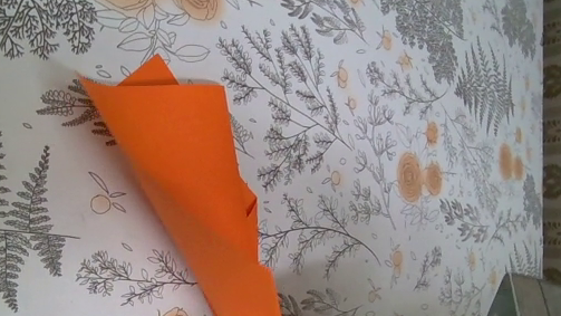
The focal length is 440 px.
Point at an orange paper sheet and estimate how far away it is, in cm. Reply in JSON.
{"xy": [170, 126], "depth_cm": 16.4}
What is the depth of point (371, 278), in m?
0.303
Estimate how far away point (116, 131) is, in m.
0.168
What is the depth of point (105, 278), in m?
0.179
